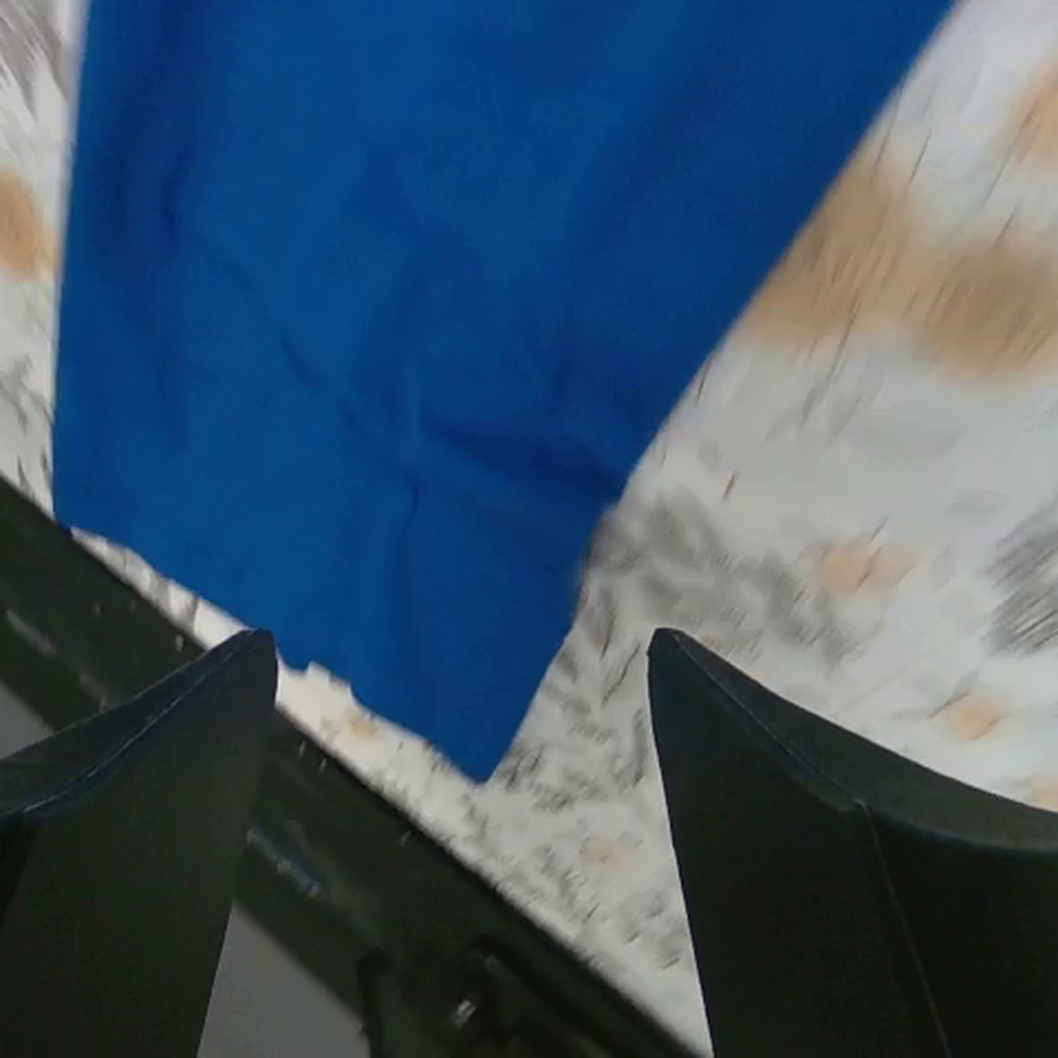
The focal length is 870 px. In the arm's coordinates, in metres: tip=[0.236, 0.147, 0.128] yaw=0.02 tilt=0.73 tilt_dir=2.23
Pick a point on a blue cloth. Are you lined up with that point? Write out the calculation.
Blue cloth: pixel (411, 258)
Spot straight below the gripper: (648, 506)
Error right in the image ≈ -0.063 m
Error up in the image ≈ 0.065 m
Image right, in the arm's axes = (cos(yaw), sin(yaw)) = (cos(0.02), sin(0.02)) = (1.000, 0.020)
Image up, in the arm's axes = (-sin(yaw), cos(yaw)) = (-0.020, 1.000)
Move = error right * image right + error up * image up = -0.063 * (1.000, 0.020) + 0.065 * (-0.020, 1.000) = (-0.064, 0.064) m
New position = tip + move = (0.236, 0.147) + (-0.064, 0.064) = (0.172, 0.211) m
Distance to move = sqrt((-0.064)^2 + 0.064^2) = 0.091 m
Lined up (within 0.02 m)? 0.091 >= 0.02, so no
